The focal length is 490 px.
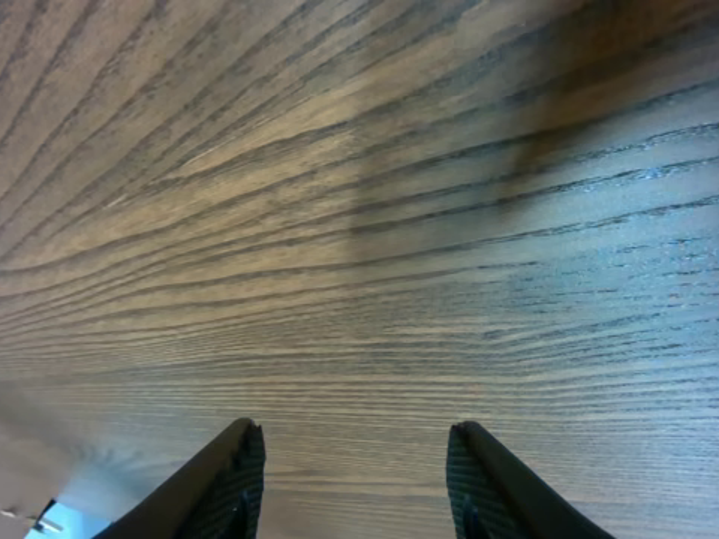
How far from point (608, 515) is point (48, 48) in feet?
0.736

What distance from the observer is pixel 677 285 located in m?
0.098

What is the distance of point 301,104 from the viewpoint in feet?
0.321

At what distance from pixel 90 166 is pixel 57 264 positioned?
0.071 meters

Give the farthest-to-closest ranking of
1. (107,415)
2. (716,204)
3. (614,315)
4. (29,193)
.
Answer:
(107,415) > (29,193) > (614,315) > (716,204)

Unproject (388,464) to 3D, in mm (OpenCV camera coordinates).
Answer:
(13, 85, 211)

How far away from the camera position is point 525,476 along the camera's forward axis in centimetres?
6.9

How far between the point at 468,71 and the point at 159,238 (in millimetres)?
107

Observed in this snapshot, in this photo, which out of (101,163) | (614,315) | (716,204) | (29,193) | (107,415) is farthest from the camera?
(107,415)

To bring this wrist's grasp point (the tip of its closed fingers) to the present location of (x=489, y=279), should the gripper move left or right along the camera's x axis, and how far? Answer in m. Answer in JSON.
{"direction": "right", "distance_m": 0.032}

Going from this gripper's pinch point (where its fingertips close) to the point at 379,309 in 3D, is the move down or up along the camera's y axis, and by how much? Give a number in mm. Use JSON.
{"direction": "up", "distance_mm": 23}

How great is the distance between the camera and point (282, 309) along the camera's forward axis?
153 mm

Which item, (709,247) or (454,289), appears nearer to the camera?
(709,247)

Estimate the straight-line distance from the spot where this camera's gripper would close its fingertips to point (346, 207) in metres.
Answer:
0.052

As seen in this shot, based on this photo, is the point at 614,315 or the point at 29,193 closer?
the point at 614,315

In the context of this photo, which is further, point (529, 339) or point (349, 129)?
point (529, 339)

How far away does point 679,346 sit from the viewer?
10.9cm

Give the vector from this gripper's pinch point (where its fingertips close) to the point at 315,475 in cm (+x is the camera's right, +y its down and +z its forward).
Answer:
(-2.2, 7.3, 15.9)

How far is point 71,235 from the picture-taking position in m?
0.167

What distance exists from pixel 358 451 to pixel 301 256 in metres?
0.117

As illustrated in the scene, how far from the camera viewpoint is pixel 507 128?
0.087 metres

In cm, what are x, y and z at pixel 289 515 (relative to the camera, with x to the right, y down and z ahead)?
(-4.8, 16.9, 33.2)

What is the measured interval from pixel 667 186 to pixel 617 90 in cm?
2.0

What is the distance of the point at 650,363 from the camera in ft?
0.379

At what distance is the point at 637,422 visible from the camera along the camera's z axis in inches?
5.24

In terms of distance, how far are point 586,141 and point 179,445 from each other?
0.300 meters

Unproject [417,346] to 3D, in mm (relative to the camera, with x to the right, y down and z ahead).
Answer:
(17, 23, 143)
